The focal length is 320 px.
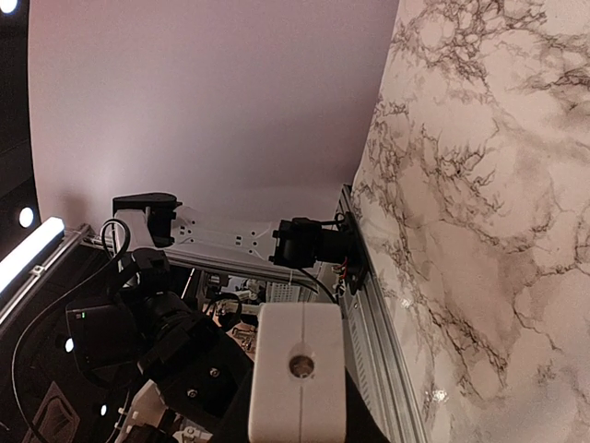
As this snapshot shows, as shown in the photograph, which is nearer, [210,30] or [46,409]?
[210,30]

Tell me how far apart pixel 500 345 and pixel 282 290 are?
0.93 meters

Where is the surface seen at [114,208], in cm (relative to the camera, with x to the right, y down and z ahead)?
(-29.0, -1.9, 48.0)

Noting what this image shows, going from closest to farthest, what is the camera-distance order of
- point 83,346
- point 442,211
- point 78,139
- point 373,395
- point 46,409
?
point 83,346, point 442,211, point 373,395, point 78,139, point 46,409

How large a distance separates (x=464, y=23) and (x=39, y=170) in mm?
1069

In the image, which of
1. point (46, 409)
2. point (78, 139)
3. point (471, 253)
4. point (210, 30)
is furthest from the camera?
point (46, 409)

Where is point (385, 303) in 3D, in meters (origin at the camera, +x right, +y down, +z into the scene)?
(0.132, 0.113, 0.404)

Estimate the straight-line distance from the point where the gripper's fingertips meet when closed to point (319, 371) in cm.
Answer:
3.6

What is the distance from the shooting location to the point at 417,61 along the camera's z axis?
402mm

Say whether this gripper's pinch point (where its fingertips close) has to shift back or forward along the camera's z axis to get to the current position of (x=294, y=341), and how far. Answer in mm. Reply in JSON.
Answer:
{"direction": "back", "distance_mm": 26}

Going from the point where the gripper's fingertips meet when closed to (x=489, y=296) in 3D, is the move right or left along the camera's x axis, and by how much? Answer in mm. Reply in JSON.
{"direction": "right", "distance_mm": 154}

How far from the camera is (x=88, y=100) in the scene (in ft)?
2.15

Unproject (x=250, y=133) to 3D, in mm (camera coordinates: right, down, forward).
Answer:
(-85, -194, 701)

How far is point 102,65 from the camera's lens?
24.25 inches

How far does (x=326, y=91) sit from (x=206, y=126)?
28.4 cm

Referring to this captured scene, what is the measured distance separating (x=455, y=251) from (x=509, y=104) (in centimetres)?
14.0

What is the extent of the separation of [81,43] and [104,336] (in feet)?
2.39

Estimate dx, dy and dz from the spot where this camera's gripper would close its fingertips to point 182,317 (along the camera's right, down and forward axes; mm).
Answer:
(-92, 33, 161)

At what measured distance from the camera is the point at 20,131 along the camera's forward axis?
185.4 cm

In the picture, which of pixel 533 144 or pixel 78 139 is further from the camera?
pixel 78 139

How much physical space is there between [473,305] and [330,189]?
562 millimetres

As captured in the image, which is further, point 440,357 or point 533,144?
point 440,357

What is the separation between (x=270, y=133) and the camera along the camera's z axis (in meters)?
0.70

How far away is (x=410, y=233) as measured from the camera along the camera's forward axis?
370mm

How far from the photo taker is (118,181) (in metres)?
0.77

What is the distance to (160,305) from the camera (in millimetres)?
274

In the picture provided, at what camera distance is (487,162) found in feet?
0.77
